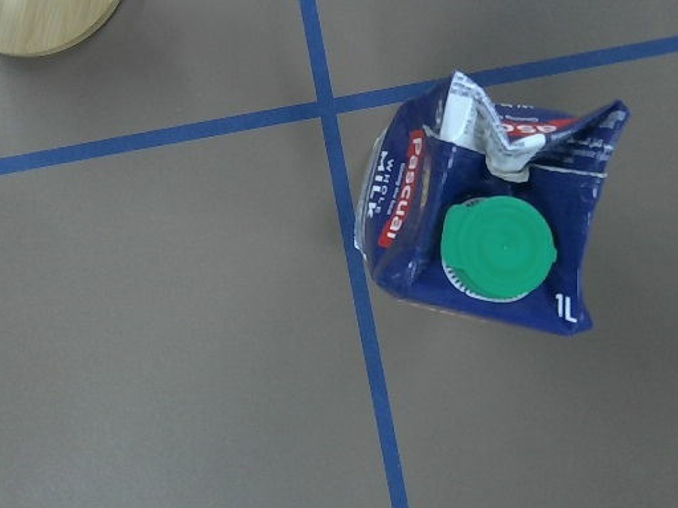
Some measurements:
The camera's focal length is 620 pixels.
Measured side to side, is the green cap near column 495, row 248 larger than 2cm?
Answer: Yes.
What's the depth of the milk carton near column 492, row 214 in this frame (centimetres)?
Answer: It's roughly 18.9cm from the lens.
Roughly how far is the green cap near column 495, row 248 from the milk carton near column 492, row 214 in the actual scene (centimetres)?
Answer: About 1.1cm apart.
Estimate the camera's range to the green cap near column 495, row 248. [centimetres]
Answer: I'd estimate 18.9cm.
